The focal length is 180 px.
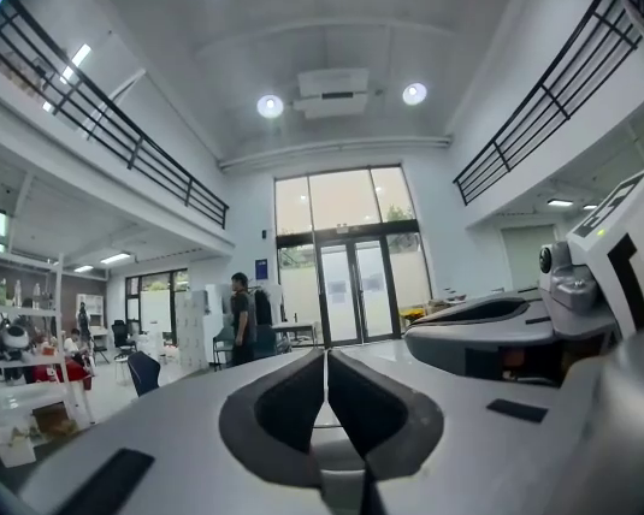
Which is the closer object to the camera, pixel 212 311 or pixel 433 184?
pixel 212 311

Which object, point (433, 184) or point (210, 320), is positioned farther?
point (433, 184)

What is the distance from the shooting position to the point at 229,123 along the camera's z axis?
3509 mm

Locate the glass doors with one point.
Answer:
[352, 286]

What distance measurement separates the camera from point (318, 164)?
4460mm

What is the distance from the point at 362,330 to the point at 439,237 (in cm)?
280.0

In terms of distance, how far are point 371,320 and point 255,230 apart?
10.968 feet

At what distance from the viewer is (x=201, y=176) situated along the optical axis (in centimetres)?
328.1

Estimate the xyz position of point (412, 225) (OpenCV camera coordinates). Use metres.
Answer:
(2.218, -0.792, 4.156)

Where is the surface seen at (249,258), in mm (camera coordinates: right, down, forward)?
(-1621, 11, 3917)

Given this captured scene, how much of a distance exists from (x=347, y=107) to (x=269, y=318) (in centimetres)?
487.5

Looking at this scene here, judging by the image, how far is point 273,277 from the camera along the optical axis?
12.574 feet

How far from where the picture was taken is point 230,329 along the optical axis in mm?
3186

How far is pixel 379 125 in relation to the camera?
4019mm

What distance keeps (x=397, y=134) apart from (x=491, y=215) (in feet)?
10.022

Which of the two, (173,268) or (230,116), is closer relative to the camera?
(230,116)

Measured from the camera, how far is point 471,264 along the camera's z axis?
140.45 inches

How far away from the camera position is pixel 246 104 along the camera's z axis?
10.269ft
